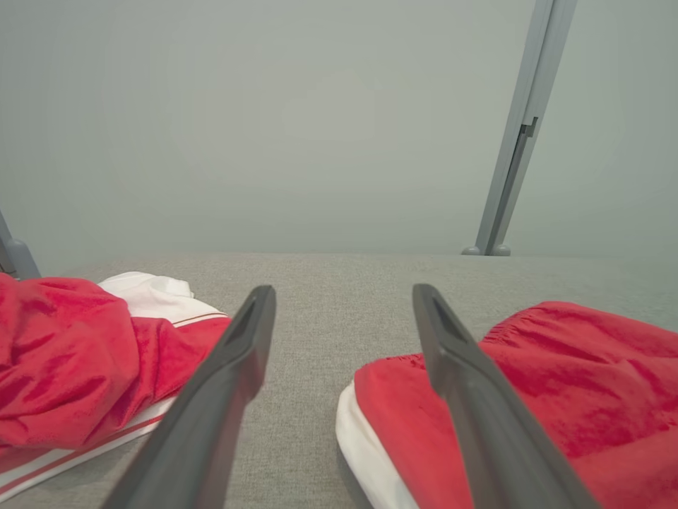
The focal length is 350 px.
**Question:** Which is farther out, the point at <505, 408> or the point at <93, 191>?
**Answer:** That would be the point at <93, 191>.

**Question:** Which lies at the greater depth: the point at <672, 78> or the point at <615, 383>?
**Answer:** The farther one is the point at <672, 78>.

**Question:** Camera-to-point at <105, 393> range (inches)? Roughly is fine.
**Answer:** 7 inches.

